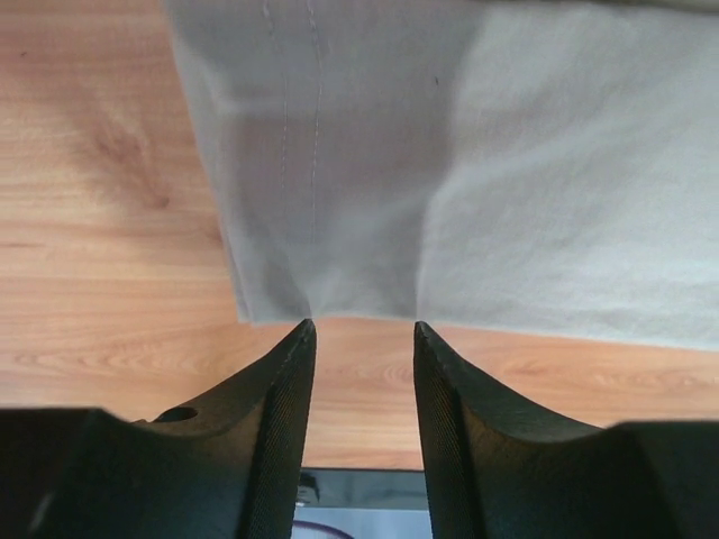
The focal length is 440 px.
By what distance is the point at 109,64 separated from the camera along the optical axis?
0.092 m

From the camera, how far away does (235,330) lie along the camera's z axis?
177 mm

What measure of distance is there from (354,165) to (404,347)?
99 millimetres

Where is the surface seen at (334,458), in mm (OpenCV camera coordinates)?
(-24, 135, 316)

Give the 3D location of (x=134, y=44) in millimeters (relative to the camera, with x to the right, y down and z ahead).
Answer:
(-48, -47, 88)

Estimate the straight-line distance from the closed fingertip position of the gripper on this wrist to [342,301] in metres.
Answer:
0.014

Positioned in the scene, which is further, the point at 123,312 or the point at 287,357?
the point at 123,312

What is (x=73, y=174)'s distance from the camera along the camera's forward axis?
0.379 feet

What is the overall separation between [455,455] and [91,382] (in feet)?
0.696

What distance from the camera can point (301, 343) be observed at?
0.120m

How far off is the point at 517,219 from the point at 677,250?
5.3 centimetres

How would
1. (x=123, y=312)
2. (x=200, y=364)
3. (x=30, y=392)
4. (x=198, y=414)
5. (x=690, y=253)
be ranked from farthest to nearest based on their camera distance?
(x=30, y=392)
(x=200, y=364)
(x=123, y=312)
(x=690, y=253)
(x=198, y=414)

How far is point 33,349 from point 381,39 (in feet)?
0.670

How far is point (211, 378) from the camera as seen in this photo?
0.703 feet

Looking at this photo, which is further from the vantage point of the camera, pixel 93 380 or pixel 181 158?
pixel 93 380

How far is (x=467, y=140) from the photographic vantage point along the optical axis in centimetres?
10.1

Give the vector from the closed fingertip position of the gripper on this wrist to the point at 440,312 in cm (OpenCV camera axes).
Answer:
(2.8, -0.6, 0.9)

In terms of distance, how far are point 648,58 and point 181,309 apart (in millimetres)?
160

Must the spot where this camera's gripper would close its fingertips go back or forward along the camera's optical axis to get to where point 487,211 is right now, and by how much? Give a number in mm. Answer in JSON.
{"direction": "back", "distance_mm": 30}

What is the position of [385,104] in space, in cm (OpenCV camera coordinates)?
(0.4, -3.6, 9.5)

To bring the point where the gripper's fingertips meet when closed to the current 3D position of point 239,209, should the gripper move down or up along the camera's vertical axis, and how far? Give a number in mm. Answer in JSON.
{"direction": "up", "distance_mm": 38}

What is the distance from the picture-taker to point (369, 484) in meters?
0.362

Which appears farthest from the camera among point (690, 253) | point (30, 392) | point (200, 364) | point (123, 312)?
point (30, 392)

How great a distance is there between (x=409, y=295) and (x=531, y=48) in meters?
0.086

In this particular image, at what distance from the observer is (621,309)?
15.5 centimetres

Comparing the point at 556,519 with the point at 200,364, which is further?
the point at 200,364

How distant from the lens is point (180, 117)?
10.1cm
